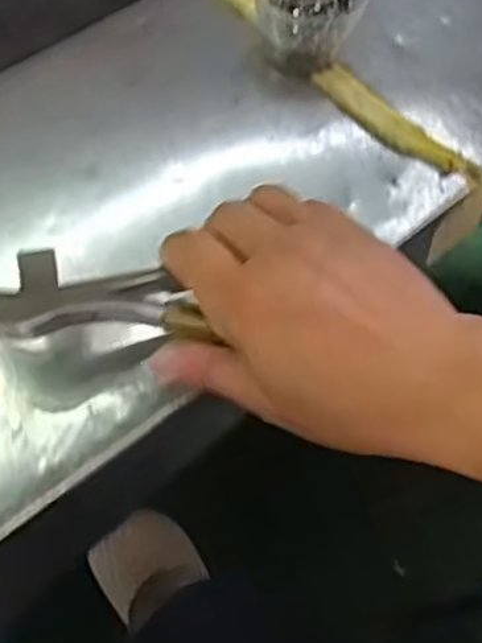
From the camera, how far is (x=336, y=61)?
458 mm

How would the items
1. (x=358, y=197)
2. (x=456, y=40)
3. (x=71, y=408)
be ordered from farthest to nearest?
(x=456, y=40), (x=358, y=197), (x=71, y=408)

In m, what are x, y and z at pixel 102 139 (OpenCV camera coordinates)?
(-0.076, -0.099, 0.427)

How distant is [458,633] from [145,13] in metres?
0.726

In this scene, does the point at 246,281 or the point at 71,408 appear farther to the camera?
the point at 71,408

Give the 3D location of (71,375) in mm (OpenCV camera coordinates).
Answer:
(-79, 25, 377)

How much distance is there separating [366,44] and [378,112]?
5.4 centimetres

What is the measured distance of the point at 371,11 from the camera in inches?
18.64

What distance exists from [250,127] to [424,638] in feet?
2.214

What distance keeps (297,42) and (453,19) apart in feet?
0.365

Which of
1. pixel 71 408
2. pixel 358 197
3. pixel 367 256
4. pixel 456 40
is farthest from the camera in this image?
pixel 456 40

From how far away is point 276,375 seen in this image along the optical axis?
0.310 meters

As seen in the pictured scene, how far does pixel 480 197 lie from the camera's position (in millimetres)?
432

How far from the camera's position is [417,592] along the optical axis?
0.915 meters

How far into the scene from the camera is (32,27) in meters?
0.514

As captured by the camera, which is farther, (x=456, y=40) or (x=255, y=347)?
(x=456, y=40)

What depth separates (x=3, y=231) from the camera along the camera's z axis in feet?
1.311

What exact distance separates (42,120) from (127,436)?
18.8 cm

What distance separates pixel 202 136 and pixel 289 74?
67mm

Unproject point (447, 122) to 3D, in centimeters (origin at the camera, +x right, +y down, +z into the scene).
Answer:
(11.4, -11.1, 44.1)

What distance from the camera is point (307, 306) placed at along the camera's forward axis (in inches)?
12.12

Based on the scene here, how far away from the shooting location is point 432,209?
0.414 meters
